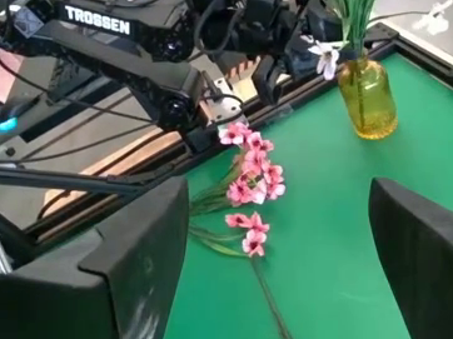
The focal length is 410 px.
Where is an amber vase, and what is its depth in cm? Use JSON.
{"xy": [367, 98], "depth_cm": 53.5}
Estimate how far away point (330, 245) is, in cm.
48.6
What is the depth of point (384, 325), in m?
0.395
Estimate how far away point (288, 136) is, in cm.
66.4
